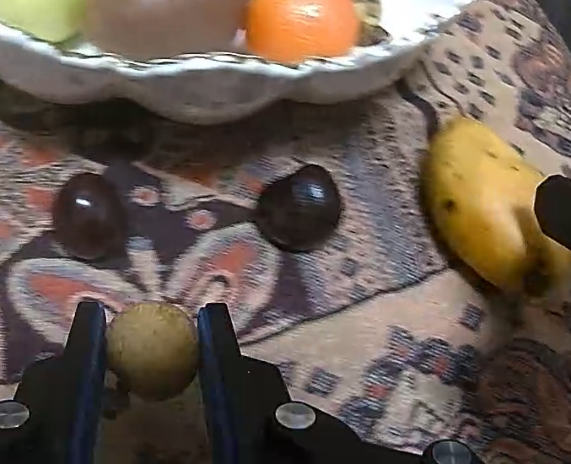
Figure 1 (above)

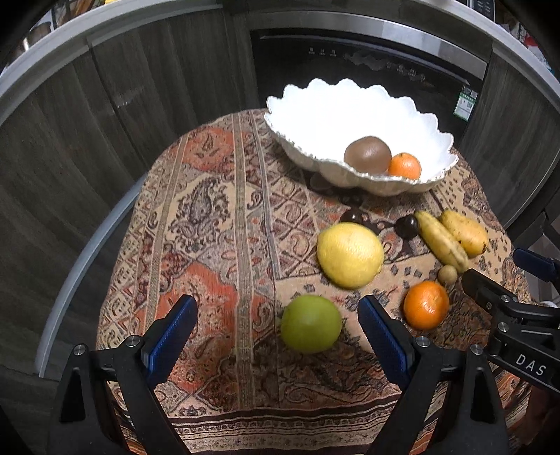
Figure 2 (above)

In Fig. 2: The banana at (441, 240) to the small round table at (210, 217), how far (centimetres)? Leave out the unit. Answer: 27.0
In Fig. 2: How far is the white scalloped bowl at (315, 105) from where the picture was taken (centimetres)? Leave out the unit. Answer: 32.8
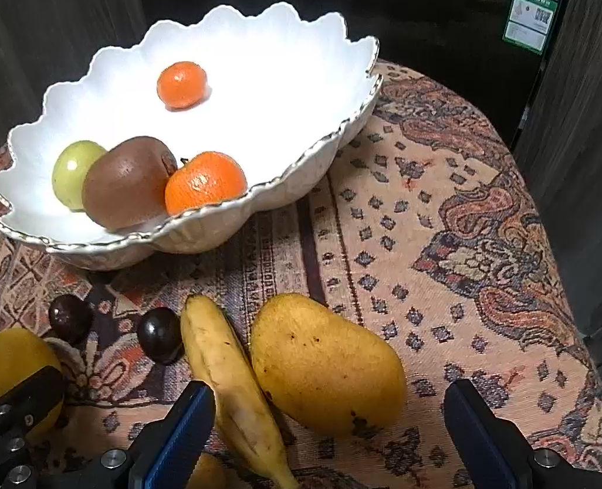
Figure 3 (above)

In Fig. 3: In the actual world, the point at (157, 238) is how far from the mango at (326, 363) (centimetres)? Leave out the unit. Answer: 8.5
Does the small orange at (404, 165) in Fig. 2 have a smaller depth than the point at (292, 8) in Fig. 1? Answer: No.
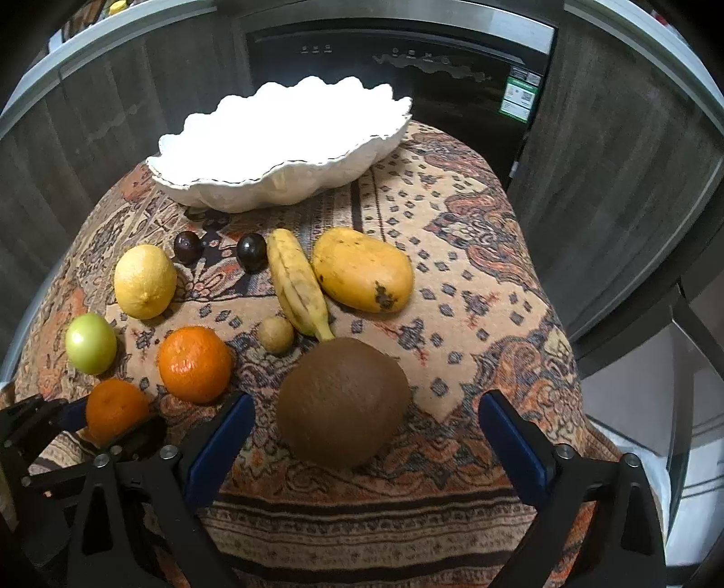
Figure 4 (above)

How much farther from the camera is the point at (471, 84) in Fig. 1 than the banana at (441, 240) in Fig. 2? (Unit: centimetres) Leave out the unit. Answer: 6.3
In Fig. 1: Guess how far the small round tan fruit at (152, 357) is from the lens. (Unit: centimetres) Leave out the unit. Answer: 10.6
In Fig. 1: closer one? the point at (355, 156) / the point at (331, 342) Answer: point at (331, 342)
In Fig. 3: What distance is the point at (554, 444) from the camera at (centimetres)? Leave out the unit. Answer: 12.4
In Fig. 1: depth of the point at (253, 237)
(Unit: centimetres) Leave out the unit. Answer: 18.3
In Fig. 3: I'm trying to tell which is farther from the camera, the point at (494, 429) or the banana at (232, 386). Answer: banana at (232, 386)
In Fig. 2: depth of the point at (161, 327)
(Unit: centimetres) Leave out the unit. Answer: 7.7
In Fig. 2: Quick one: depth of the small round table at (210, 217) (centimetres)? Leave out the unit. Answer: 25.0
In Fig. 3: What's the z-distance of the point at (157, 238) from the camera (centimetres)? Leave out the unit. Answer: 14.4
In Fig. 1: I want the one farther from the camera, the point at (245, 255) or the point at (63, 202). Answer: point at (245, 255)
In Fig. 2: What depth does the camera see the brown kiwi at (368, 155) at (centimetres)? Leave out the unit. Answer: 22.3
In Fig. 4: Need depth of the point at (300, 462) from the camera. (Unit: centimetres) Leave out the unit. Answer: 13.3
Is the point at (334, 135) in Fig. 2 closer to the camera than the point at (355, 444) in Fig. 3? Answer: No.
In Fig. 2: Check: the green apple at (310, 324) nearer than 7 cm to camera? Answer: No.
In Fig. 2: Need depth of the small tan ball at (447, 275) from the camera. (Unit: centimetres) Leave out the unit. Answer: 17.3
